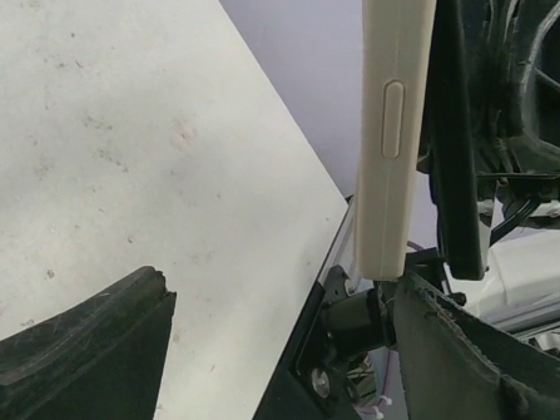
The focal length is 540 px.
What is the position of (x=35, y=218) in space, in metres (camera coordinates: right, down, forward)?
(-0.159, 0.006, 0.357)

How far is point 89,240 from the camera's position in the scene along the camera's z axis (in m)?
0.386

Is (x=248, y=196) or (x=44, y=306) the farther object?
(x=248, y=196)

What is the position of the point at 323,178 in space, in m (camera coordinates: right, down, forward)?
(0.063, -0.044, 0.773)

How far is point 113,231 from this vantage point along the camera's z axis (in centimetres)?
40.6

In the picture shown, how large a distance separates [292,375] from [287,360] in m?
0.015

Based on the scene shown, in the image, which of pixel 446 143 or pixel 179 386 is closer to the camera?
pixel 446 143

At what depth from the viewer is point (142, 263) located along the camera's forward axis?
416 millimetres

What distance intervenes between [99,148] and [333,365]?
0.319m

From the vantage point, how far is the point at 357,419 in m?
0.572

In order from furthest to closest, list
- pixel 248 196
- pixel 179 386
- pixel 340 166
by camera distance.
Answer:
1. pixel 340 166
2. pixel 248 196
3. pixel 179 386

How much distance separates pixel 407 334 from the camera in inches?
4.91

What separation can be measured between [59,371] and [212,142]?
497mm

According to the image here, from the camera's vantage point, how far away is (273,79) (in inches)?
31.60

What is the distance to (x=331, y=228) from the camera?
2.375 feet

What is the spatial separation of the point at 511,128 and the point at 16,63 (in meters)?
0.374

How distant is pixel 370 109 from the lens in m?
0.107

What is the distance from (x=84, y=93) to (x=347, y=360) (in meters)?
0.371

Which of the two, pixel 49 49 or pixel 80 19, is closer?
pixel 49 49

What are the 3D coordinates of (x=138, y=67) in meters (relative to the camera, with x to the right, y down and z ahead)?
(-0.134, -0.135, 0.518)

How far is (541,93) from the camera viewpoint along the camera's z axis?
17.4 cm

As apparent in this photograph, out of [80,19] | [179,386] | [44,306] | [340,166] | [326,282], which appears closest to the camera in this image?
[44,306]

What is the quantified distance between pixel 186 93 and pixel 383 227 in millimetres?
474
